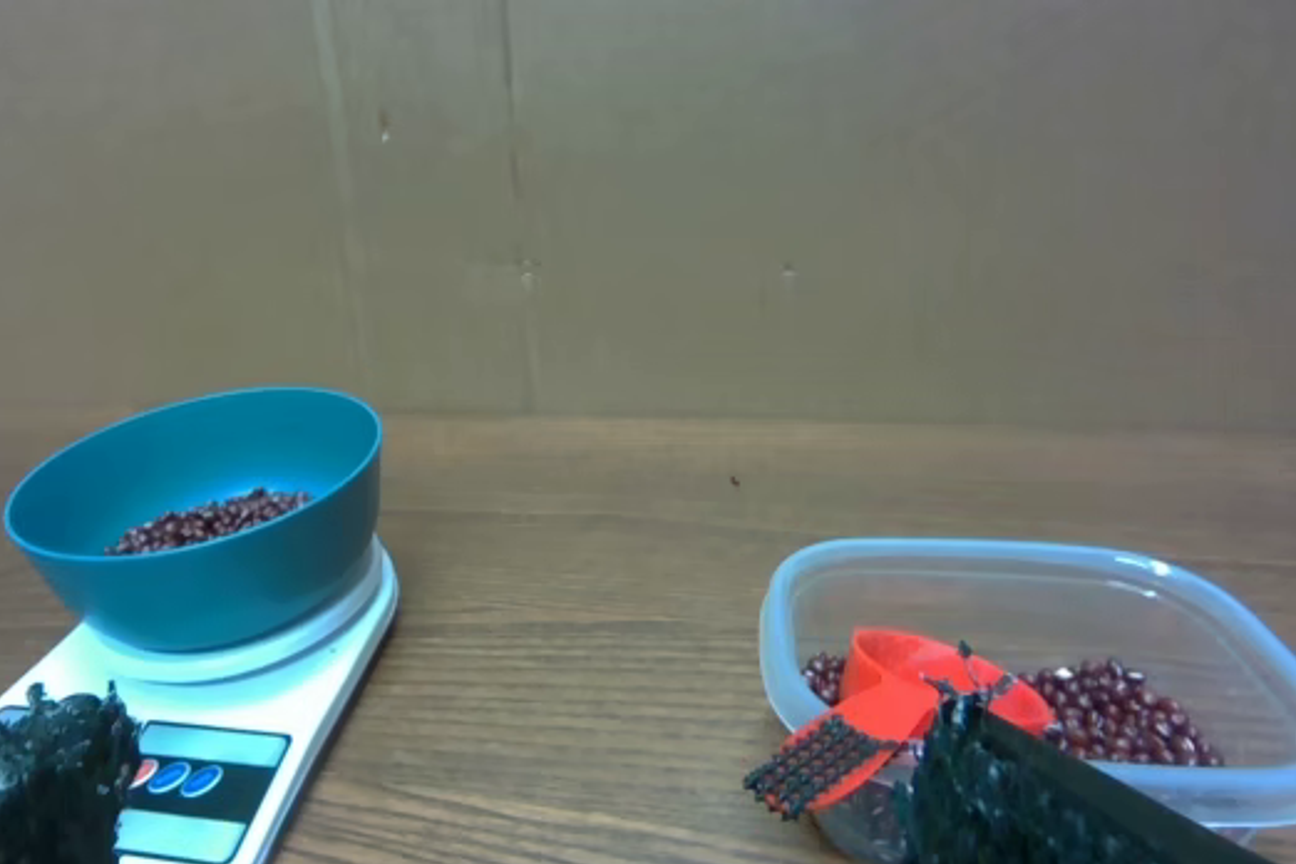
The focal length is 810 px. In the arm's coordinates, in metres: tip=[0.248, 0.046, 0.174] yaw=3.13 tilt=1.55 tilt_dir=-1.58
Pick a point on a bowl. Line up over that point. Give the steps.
Bowl: at (197, 597)
Going straight down, the gripper lands: below the image
Error right in the image ≈ -0.142 m
Error up in the image ≈ 0.187 m
Image right, in the arm's axes = (cos(yaw), sin(yaw)) = (cos(3.13), sin(3.13)) = (-1.000, 0.012)
Image up, in the arm's axes = (-sin(yaw), cos(yaw)) = (-0.012, -1.000)
Move = error right * image right + error up * image up = -0.142 * (-1.000, 0.012) + 0.187 * (-0.012, -1.000) = (0.140, -0.189) m
Target = tip + move = (0.248, 0.046) + (0.140, -0.189) = (0.388, -0.143) m
Length of the move = sqrt(0.140^2 + (-0.189)^2) = 0.235 m
Lined up before moving (within 0.02 m)? 0.235 >= 0.02, so no
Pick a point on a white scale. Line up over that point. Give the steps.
White scale: at (234, 708)
Going straight down, the gripper lands: below the image
Error right in the image ≈ -0.140 m
Error up in the image ≈ 0.184 m
Image right, in the arm's axes = (cos(yaw), sin(yaw)) = (cos(3.13), sin(3.13)) = (-1.000, 0.012)
Image up, in the arm's axes = (-sin(yaw), cos(yaw)) = (-0.012, -1.000)
Move = error right * image right + error up * image up = -0.140 * (-1.000, 0.012) + 0.184 * (-0.012, -1.000) = (0.138, -0.186) m
Target = tip + move = (0.248, 0.046) + (0.138, -0.186) = (0.386, -0.140) m
Length of the move = sqrt(0.138^2 + (-0.186)^2) = 0.232 m
Lined up before moving (within 0.02 m)? 0.232 >= 0.02, so no
